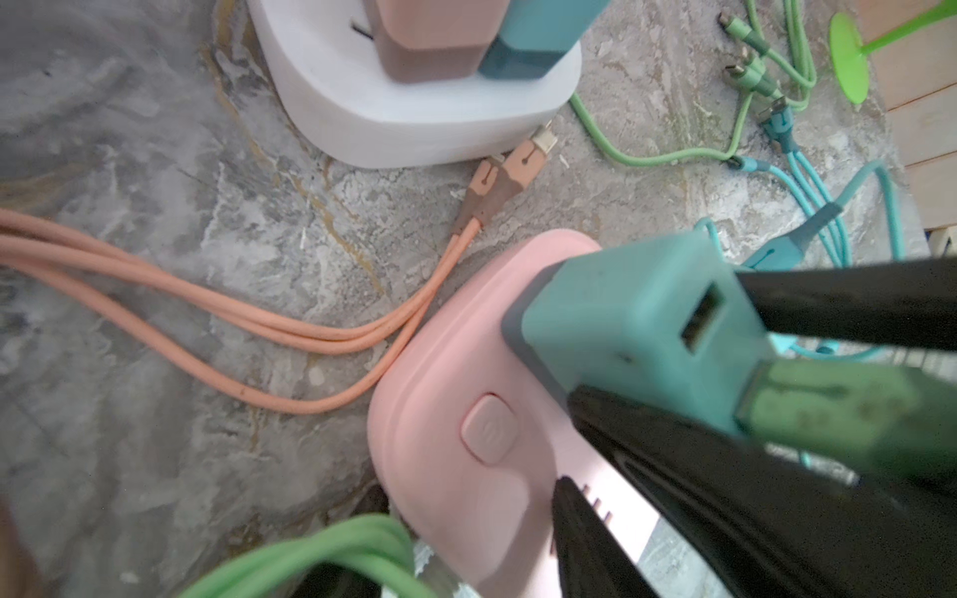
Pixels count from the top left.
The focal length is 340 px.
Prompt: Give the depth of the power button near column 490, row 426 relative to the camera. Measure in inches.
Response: about 3.5 in

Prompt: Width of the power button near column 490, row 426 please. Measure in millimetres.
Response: about 15 mm

